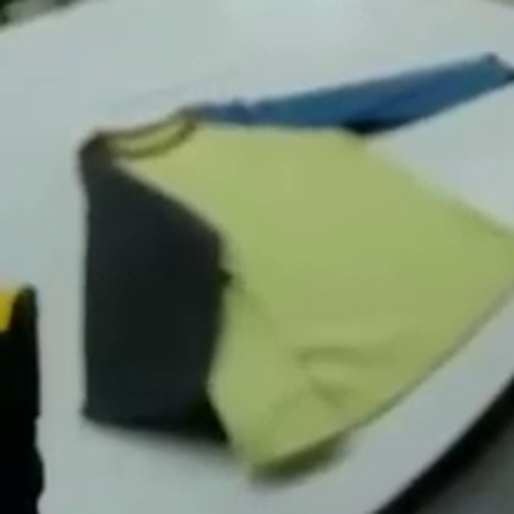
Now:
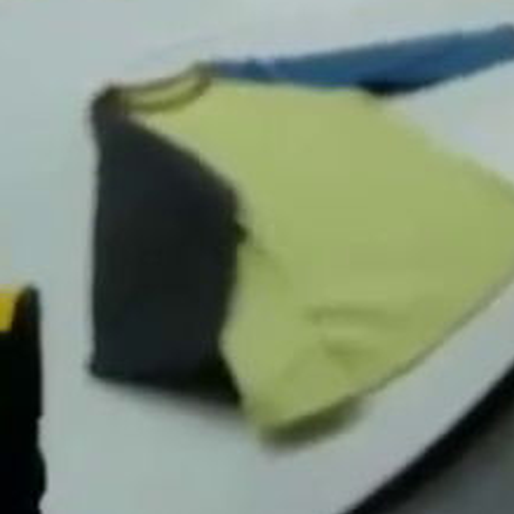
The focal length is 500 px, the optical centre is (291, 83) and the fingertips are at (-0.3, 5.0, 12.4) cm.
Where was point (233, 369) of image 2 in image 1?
[221, 411]
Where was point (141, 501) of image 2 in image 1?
out of view
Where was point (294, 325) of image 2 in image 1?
[281, 366]
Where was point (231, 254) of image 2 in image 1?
[217, 298]
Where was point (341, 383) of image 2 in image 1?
[328, 421]
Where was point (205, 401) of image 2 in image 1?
[195, 442]
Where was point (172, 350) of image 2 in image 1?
[161, 394]
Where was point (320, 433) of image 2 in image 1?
[308, 470]
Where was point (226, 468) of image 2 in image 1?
[217, 505]
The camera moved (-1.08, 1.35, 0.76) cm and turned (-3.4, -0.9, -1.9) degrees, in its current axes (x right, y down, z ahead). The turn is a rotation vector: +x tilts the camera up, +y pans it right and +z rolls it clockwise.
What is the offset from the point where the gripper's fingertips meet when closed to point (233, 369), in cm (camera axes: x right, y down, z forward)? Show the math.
In image 1: (221, 411)
Lens distortion: too large to triangulate
Depth by eye: about 26.5 cm
Right of the camera: about -3.5 cm
Down from the camera: about 17.2 cm
Offset = (right, down, depth) - fingertips = (-3.5, 17.2, 26.5) - (-0.3, 5.0, 12.4) = (-3.2, 12.2, 14.1) cm
Is that point where the fingertips would close? no
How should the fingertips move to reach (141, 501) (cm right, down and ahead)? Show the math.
In image 1: out of view, so can't triangulate
Depth by eye: about 20.0 cm
Right of the camera: about -8.5 cm
Down from the camera: about 23.7 cm
Offset = (right, down, depth) - fingertips = (-8.5, 23.7, 20.0) - (-0.3, 5.0, 12.4) = (-8.2, 18.7, 7.6) cm
Is that point where the fingertips would close? no
